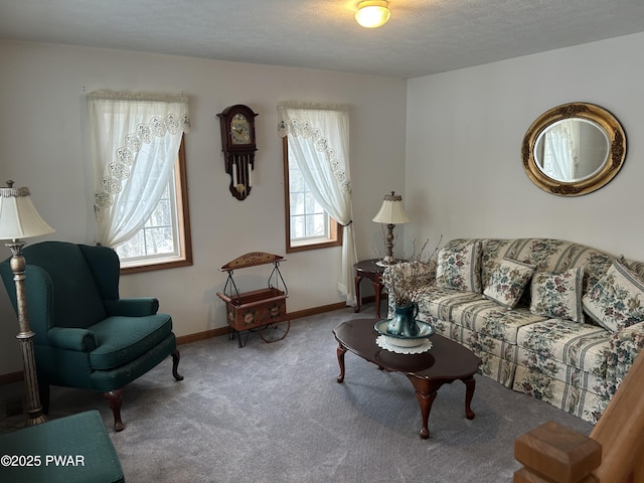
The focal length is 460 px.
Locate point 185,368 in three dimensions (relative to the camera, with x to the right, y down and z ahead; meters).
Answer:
(-1.09, 1.02, 3.68)

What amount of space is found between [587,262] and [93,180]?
3883 mm

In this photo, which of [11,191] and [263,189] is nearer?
[11,191]

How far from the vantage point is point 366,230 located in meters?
5.16

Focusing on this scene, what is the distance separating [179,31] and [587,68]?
306 cm

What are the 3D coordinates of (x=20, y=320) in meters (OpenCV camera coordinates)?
(-1.80, 0.47, 2.75)

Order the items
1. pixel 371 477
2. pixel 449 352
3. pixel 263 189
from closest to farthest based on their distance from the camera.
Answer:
pixel 371 477
pixel 449 352
pixel 263 189

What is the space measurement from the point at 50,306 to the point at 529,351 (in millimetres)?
3167

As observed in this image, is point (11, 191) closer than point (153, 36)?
Yes

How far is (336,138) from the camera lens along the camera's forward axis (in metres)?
4.69

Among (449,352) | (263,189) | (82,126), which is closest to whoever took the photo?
(449,352)

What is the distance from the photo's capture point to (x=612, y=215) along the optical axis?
355 cm

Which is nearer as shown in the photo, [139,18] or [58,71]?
[139,18]

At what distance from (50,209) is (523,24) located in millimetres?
3645

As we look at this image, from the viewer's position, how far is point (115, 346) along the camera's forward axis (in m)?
2.88

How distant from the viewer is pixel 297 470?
8.10 ft

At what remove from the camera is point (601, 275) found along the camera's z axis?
3395mm

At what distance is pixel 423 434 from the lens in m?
2.72

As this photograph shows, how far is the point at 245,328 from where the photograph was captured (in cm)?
402

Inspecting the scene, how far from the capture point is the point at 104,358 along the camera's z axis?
9.22 feet

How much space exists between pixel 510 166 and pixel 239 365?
2.98 metres

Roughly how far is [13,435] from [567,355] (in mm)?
3069

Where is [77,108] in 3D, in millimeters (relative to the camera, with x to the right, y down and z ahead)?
(-1873, -1023, 3539)
